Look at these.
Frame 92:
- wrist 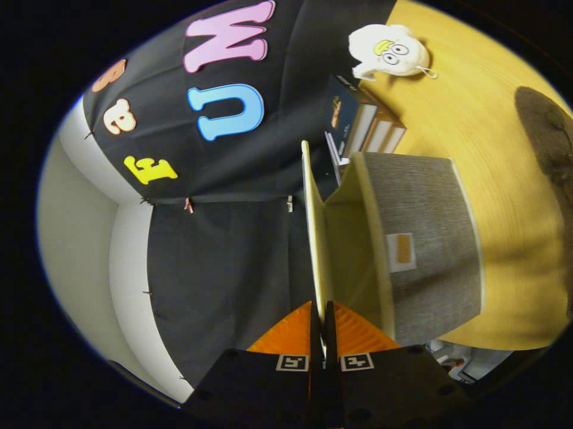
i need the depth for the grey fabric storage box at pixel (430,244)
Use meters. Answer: 0.156
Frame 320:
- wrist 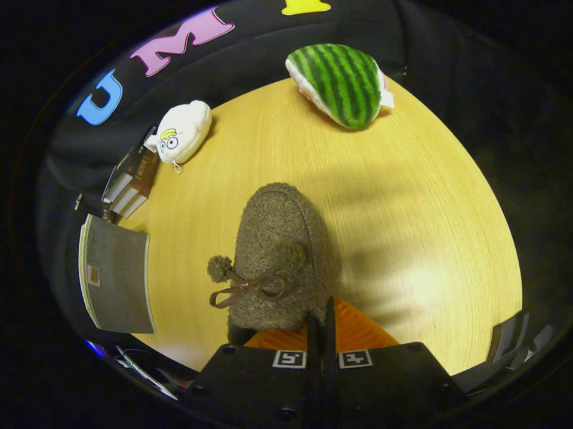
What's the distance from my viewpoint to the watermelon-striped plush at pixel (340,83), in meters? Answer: 0.209
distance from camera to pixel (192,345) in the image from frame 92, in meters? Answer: 0.841
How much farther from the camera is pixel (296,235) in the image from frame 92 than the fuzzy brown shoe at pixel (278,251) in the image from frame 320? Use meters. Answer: 1.002
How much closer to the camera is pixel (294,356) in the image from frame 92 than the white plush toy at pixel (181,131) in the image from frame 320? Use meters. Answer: 0.308
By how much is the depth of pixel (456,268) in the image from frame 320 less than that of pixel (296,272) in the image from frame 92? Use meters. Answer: 0.893
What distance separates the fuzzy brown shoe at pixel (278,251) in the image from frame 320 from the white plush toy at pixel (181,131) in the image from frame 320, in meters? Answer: 0.425
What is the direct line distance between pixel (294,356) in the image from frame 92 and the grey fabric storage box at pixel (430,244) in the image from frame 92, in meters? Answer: 0.176
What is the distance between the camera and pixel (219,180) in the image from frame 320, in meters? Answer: 0.339
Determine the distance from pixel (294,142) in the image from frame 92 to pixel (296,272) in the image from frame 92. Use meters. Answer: 0.778
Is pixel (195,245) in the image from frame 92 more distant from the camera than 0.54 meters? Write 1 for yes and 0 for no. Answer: 1
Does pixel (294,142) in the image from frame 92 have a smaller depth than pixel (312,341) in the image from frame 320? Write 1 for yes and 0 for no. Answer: 0
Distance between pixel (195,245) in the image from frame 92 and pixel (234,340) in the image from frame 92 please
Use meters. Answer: 0.699
